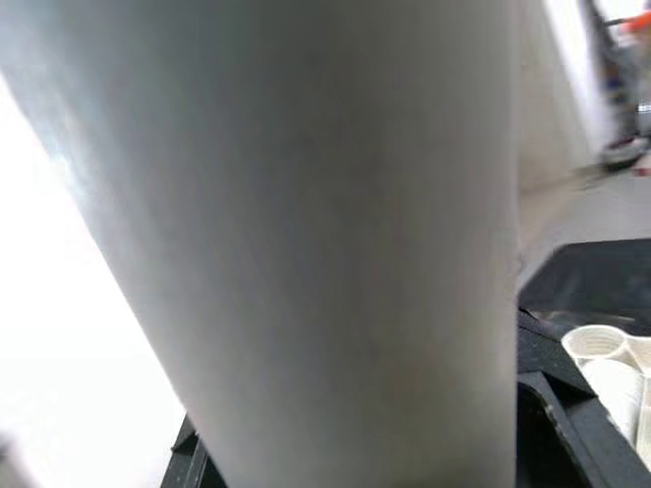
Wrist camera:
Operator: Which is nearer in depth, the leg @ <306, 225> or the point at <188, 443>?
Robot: Going with the leg @ <306, 225>.
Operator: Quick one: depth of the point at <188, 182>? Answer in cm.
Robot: Approximately 4.4 cm.
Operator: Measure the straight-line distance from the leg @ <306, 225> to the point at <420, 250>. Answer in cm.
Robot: Best guess: 1.4 cm.
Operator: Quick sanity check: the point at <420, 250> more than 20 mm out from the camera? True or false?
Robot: true
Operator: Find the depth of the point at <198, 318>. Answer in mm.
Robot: Depth: 53 mm.
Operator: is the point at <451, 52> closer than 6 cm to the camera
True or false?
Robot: true
